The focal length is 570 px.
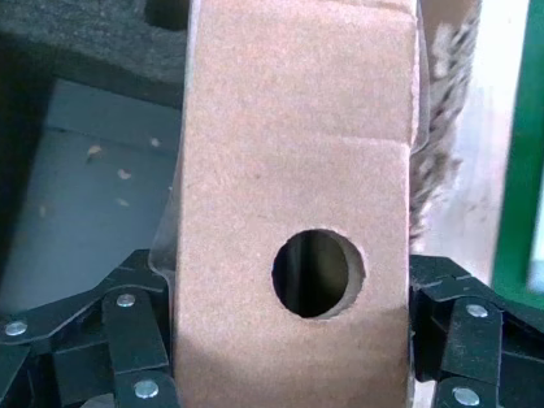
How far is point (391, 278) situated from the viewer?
0.122 m

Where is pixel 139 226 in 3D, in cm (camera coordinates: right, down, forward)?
(-11.3, 2.0, 47.8)

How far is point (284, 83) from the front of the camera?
4.79 inches

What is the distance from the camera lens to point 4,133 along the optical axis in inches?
18.57

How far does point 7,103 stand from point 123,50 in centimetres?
14.4

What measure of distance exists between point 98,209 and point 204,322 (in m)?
0.383

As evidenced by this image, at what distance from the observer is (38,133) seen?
46.7cm

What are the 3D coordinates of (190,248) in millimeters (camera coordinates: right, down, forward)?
(-17, 9, 115)

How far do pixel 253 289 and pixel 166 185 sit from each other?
37.6 centimetres

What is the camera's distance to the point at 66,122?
1.484 feet

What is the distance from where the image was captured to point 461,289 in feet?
0.414

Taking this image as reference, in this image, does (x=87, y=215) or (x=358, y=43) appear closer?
(x=358, y=43)

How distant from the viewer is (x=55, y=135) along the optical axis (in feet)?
1.535

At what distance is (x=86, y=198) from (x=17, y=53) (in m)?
0.126

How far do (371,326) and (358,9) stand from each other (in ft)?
0.227

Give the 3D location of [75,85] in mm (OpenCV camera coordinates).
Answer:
(-158, -95, 451)

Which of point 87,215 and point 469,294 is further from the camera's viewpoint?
point 87,215

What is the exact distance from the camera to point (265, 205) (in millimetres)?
119

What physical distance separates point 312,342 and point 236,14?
2.79 inches

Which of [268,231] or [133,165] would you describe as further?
[133,165]

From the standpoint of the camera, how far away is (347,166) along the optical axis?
12.3cm
